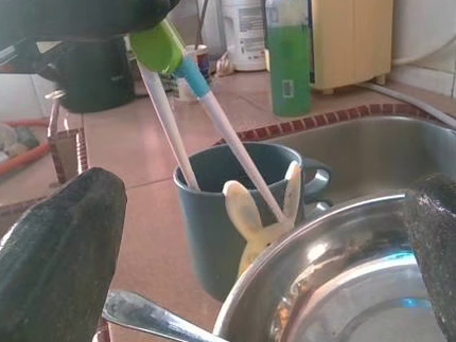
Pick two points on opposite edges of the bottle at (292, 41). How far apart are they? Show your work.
True size ≈ 6.0 cm
Endpoints: (267, 43), (308, 41)
Apparent size = √((308 - 267)² + (43 - 41)²) = 41 px
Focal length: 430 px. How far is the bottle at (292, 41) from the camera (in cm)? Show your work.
Depth = focal length × true size / apparent size = 430 × 6.0 / 41 = 62.9 cm
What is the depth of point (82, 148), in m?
0.626
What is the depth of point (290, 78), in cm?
63.4
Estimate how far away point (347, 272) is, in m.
0.208
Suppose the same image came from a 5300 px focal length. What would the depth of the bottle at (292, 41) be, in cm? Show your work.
Depth = focal length × true size / apparent size = 5300 × 6.0 / 41 = 775.6 cm
